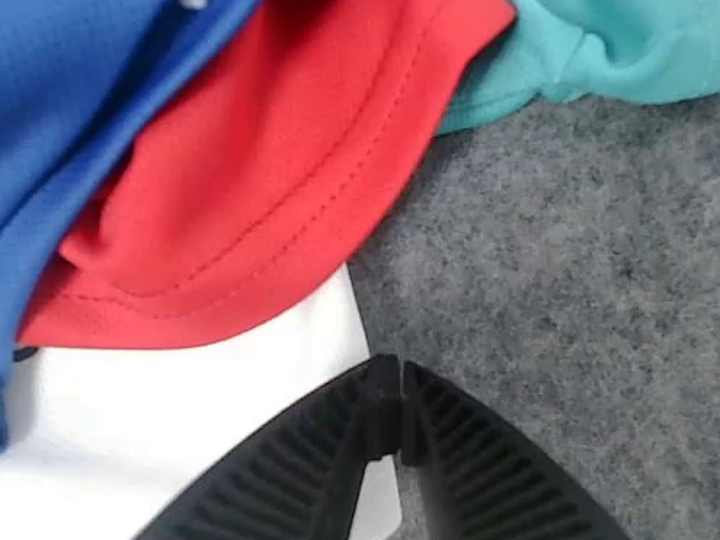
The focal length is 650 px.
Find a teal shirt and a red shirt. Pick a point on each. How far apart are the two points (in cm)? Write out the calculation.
Teal shirt: pixel (630, 5), depth ≈ 12.3 cm
Red shirt: pixel (259, 179), depth ≈ 12.6 cm
Difference across the image ≈ 7.7 cm
Depth difference = 12.6 - 12.3 = 0.3 cm
Total distance = √(difference across the image² + depth difference²) = √(7.7² + 0.3²) = 7.7 cm
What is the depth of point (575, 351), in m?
0.136
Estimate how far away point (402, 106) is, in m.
0.124
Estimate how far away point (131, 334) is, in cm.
12.8
